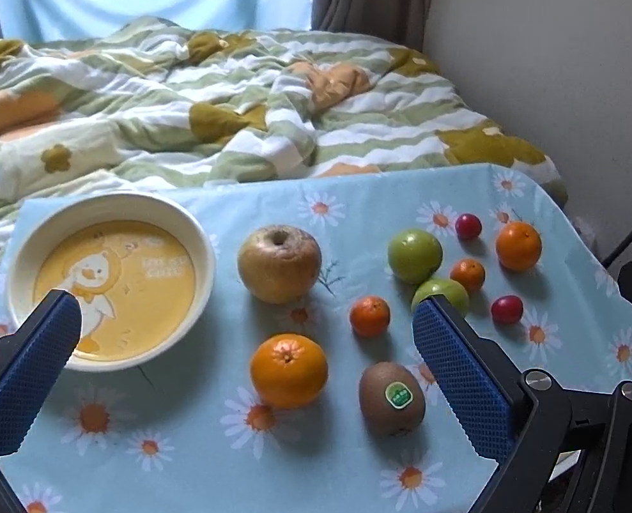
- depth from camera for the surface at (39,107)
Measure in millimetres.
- 696 mm
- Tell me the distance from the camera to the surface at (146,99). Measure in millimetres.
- 797 mm
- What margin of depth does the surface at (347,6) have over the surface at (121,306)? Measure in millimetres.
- 963 mm
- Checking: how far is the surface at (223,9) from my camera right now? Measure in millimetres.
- 1301 mm
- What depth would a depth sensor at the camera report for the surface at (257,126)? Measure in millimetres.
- 780 mm
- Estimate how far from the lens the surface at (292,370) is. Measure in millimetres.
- 274 mm
